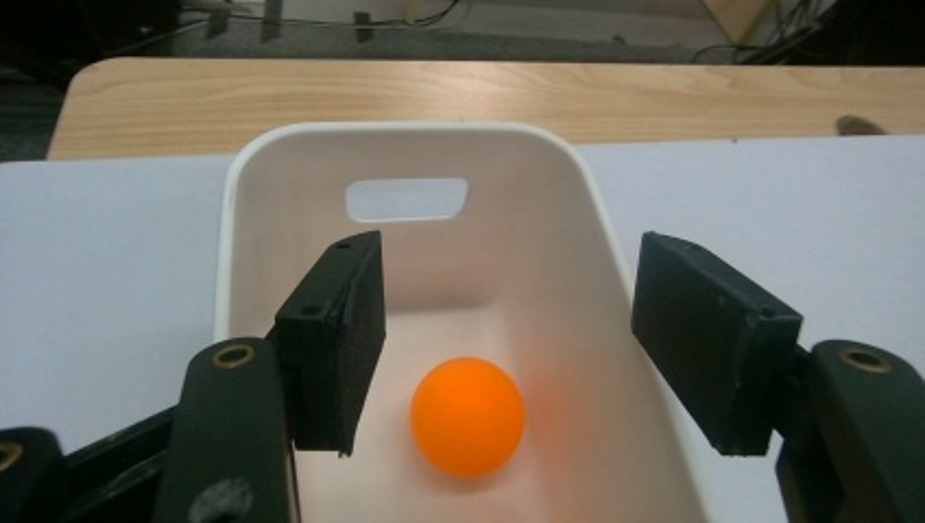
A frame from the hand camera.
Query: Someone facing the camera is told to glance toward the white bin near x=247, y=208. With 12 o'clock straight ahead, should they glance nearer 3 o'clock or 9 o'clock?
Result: 3 o'clock
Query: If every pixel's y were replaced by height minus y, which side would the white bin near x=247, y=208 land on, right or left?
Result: left
